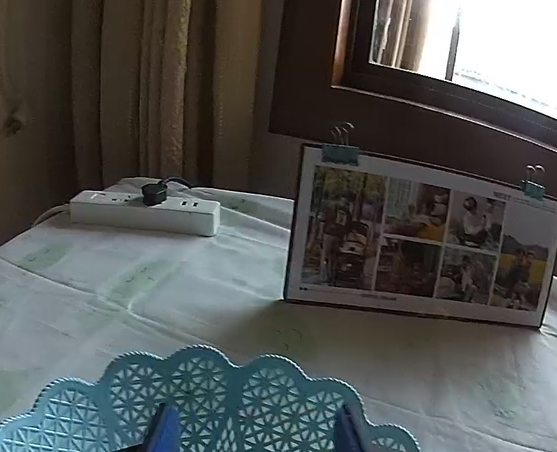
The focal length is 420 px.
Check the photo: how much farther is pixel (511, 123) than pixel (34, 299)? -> 45.1 cm
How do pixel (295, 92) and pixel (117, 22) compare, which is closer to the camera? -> pixel (117, 22)
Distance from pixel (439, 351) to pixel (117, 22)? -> 75.1 cm
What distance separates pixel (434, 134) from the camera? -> 75.8 cm
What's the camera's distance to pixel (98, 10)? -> 69.1 cm
